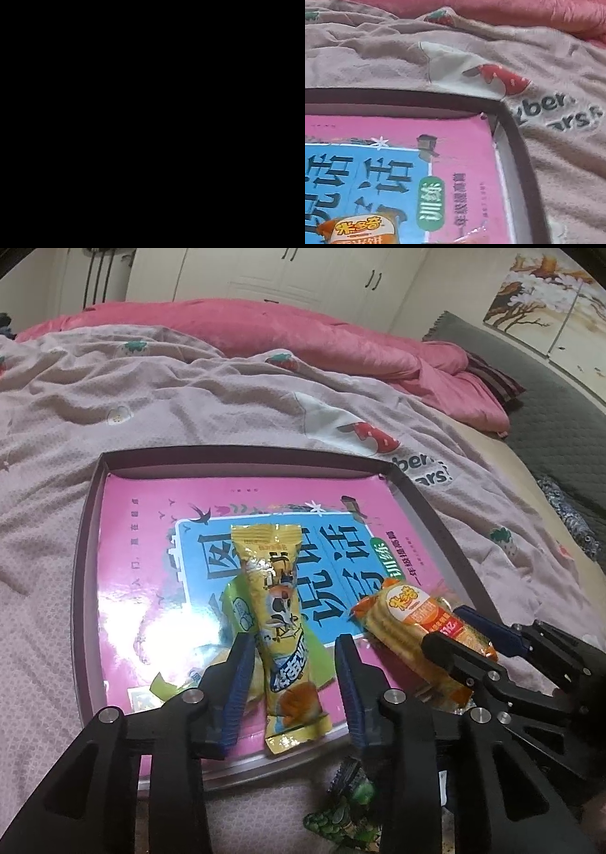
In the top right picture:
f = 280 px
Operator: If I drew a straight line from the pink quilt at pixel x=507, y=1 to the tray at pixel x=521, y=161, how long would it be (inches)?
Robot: 22.0 inches
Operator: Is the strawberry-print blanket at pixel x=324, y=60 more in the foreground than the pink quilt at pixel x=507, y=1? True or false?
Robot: True
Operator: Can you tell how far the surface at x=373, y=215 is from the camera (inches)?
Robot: 5.6 inches
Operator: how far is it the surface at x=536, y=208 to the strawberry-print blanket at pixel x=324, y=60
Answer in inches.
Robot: 13.0 inches
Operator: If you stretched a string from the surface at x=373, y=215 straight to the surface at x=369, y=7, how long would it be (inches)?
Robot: 21.4 inches
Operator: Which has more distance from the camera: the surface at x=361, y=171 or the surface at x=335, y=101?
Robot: The surface at x=335, y=101
